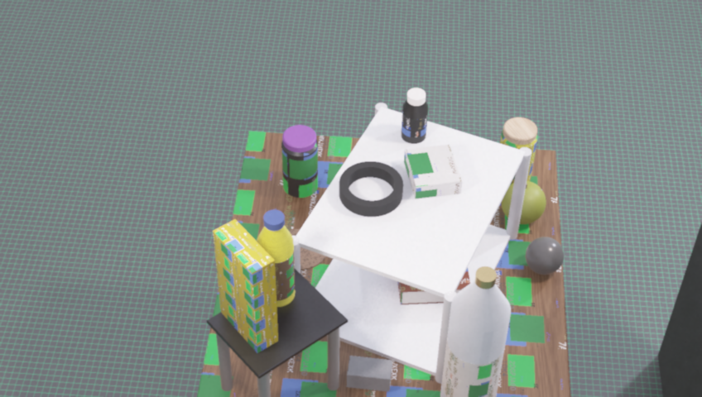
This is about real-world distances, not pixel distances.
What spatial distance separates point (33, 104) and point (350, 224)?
1.73 metres

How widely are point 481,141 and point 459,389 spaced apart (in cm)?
44.2

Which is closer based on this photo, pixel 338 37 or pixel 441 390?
pixel 441 390

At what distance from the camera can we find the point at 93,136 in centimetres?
329.8

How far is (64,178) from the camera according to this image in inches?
125.44

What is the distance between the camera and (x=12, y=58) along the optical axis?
3523mm

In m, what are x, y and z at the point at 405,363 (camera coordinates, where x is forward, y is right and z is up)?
(1.995, 0.089, -0.272)

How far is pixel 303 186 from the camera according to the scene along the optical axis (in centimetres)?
223.1

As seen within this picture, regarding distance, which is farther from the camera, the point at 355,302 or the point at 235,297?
the point at 355,302

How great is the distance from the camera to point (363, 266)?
1.87m

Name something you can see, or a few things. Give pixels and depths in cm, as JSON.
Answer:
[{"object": "bottle", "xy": [415, 117], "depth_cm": 201.5}]

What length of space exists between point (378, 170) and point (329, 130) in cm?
135.5

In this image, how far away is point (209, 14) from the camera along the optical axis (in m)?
3.68

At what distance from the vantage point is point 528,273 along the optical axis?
2.14 m

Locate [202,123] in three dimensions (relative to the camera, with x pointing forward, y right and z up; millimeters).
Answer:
(3342, -409, 206)

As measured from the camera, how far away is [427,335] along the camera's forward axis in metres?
2.03

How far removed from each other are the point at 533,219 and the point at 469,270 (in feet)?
0.53

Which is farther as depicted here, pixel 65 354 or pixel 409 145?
pixel 65 354
